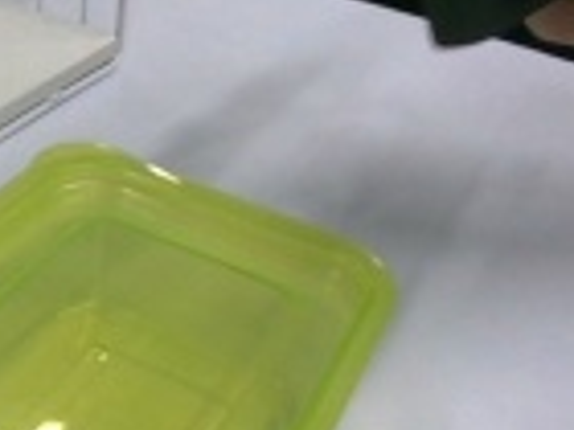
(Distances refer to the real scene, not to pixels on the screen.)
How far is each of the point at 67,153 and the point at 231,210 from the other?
52 millimetres

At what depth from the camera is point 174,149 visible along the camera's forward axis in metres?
0.376

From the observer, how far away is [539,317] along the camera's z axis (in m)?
0.329

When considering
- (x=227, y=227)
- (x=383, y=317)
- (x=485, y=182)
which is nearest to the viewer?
(x=383, y=317)

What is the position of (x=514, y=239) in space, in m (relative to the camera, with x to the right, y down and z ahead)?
(0.087, 0.010, 0.369)

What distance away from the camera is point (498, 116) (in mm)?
463

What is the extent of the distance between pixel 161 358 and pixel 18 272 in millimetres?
53

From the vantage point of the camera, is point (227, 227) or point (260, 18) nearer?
point (227, 227)

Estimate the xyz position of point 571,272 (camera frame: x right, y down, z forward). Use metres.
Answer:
(0.105, 0.022, 0.358)

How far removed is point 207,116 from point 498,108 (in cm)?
15.4

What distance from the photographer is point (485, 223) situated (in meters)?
0.374

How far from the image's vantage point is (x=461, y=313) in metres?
0.321

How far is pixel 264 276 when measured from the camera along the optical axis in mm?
259

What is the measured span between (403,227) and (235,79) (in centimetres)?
12.9

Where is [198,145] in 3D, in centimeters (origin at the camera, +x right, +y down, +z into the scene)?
(-3.9, -3.0, 38.2)

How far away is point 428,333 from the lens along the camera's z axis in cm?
30.9

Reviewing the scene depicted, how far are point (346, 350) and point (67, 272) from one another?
4.13 inches

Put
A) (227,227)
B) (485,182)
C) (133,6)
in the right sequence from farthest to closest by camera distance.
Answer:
(133,6) > (485,182) > (227,227)

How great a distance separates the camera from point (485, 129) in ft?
1.472

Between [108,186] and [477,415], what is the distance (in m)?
0.131

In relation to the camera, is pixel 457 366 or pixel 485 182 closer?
pixel 457 366

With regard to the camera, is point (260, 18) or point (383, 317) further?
point (260, 18)

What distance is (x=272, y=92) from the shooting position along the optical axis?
0.438 meters
